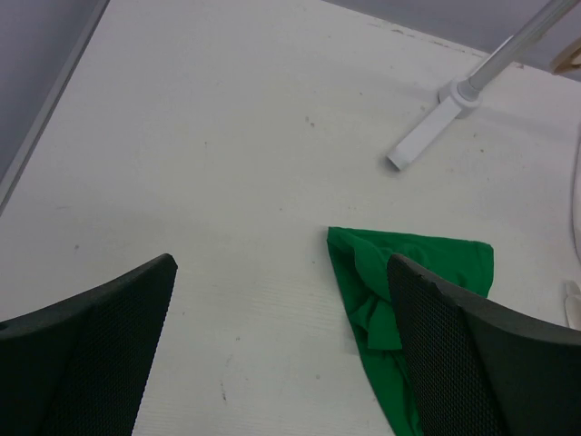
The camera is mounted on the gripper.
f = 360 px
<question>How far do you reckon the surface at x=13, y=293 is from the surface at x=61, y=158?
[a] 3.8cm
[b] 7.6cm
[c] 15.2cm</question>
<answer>c</answer>
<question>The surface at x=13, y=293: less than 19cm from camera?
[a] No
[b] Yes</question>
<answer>a</answer>
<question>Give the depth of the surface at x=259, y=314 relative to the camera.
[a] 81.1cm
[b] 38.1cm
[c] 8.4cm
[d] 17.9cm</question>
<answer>b</answer>
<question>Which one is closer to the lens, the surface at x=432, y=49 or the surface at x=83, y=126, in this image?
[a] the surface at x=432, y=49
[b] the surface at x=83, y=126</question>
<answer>b</answer>
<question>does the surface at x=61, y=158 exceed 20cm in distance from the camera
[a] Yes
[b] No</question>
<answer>a</answer>
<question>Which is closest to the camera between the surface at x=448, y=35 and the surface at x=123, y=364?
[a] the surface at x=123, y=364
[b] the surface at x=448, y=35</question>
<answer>a</answer>
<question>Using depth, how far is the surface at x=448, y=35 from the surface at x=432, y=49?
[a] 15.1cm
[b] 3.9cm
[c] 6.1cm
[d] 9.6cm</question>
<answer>c</answer>
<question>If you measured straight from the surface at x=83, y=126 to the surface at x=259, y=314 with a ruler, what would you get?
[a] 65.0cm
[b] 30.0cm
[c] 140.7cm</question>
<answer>b</answer>
